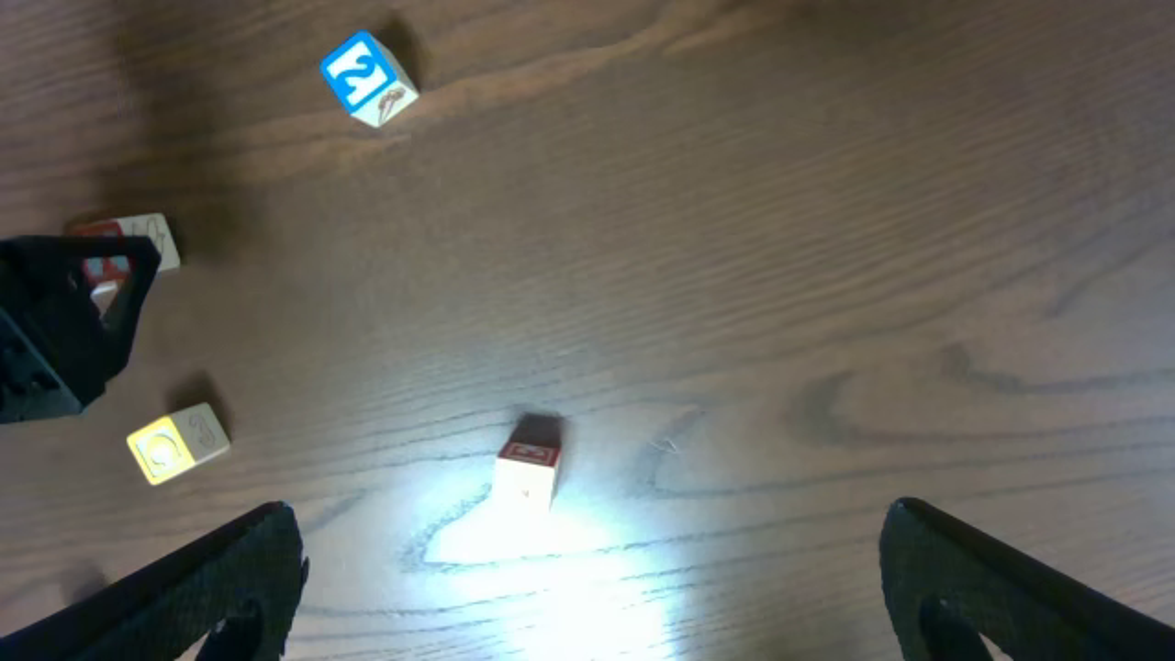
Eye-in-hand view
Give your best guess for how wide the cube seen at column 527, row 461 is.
around 3.0 centimeters
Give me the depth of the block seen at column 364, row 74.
around 28.1 centimeters
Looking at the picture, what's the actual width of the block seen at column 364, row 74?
around 3.4 centimeters
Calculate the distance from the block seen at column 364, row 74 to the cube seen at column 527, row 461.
around 20.3 centimeters
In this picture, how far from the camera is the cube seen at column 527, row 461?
around 30.0 centimeters
